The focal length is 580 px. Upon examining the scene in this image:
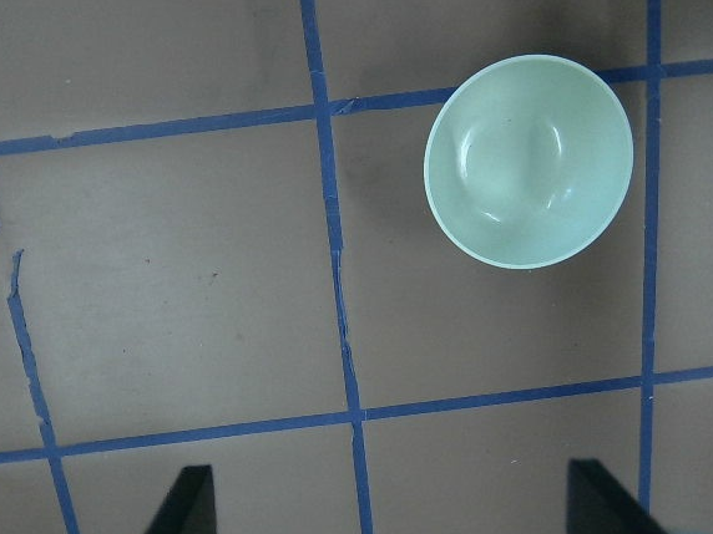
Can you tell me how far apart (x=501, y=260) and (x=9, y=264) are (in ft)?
1.165

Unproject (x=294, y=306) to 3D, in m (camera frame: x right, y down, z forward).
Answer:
(-0.047, 0.031, 0.443)

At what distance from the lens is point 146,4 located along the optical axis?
0.385 m

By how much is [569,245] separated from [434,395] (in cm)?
16.1

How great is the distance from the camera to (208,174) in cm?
41.5

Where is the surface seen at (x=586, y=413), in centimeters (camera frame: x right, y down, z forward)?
(18.9, 12.1, 48.0)

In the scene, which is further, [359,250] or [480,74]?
[359,250]

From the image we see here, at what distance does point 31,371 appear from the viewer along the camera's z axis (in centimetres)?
44.3

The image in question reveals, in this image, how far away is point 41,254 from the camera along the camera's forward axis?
0.421 meters

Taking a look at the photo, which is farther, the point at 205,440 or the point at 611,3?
the point at 205,440

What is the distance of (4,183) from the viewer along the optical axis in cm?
40.7

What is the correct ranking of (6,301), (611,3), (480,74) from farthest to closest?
(6,301) → (611,3) → (480,74)

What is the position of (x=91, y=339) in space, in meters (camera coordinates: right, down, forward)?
(-0.204, 0.056, 0.440)

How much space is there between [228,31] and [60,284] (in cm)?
22.3

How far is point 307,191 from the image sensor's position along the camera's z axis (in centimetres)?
42.2

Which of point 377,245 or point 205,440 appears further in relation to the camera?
point 205,440

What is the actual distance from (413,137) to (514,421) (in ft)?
0.804

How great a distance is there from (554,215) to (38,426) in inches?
16.93

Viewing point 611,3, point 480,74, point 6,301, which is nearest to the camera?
point 480,74

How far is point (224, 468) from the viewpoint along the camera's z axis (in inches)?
18.66

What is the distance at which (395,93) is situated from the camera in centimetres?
41.0

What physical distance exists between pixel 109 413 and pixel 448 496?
0.288 meters

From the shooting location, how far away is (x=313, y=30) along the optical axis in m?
0.395
